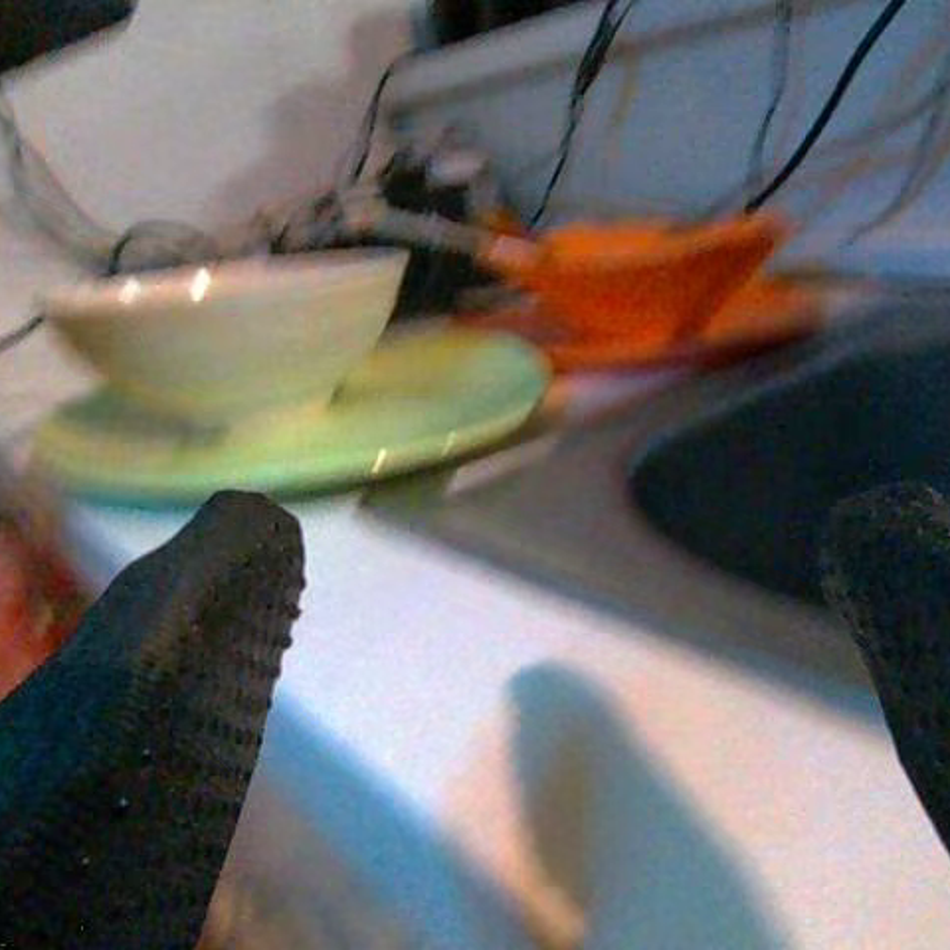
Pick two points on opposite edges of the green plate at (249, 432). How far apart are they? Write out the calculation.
True span ≈ 21.0 cm
Endpoints: (44, 470), (546, 379)
Span in the image = √((546 − 44)² + (470 − 379)²) = 510 px
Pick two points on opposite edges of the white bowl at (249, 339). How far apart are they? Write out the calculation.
True span ≈ 12.1 cm
Endpoints: (85, 360), (384, 323)
Span in the image = √((384 − 85)² + (360 − 323)²) = 301 px
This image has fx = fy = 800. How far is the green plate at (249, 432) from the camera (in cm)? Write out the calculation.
Distance from the camera = focal length × true span ÷ span in the image = 800 × 21.0 ÷ 510 = 32.9 cm
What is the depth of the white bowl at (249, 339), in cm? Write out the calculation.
Distance from the camera = focal length × true span ÷ span in the image = 800 × 12.1 ÷ 301 = 32.2 cm
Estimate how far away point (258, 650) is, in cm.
8.3
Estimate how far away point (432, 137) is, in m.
0.900
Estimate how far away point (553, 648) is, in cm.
17.9
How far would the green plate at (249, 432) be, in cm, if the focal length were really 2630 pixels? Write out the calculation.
Distance from the camera = focal length × true span ÷ span in the image = 2630 × 21.0 ÷ 510 = 108.3 cm
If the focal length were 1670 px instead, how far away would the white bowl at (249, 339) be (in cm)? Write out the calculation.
Distance from the camera = focal length × true span ÷ span in the image = 1670 × 12.1 ÷ 301 = 67.1 cm
